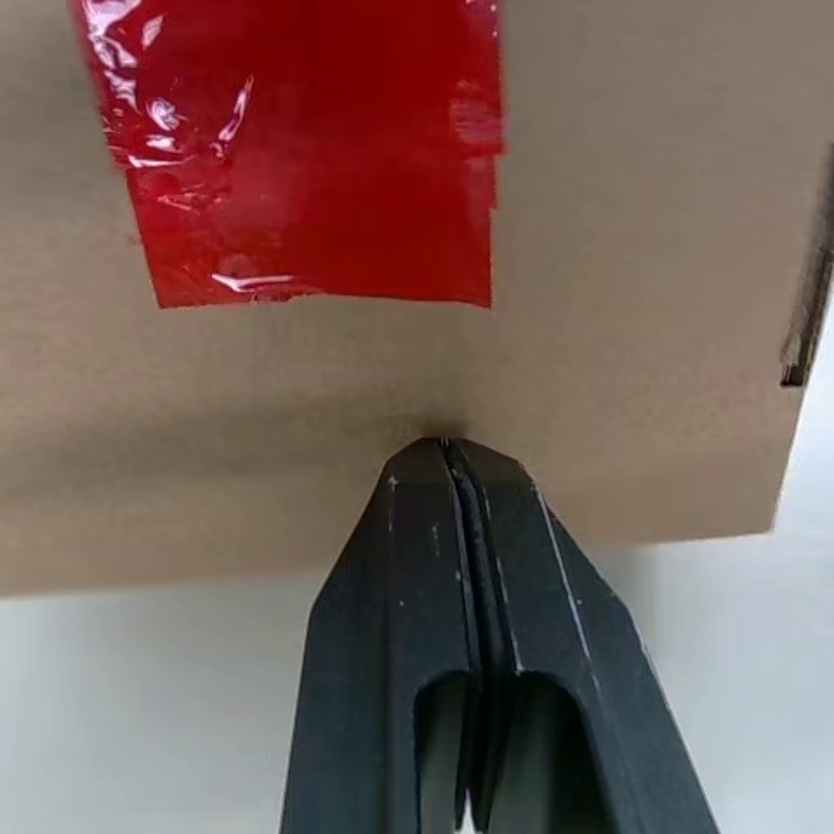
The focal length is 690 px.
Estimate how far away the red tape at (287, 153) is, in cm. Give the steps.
Real size ≈ 4.0 cm
Endpoints: (113, 153), (497, 153)
Size in the image = 497 − 113 = 384 px
Depth = focal length × real size / size in the image = 690 × 4.0 / 384 = 7.2 cm
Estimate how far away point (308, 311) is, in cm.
8.2
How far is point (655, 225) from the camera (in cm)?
8.0
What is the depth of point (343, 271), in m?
0.079
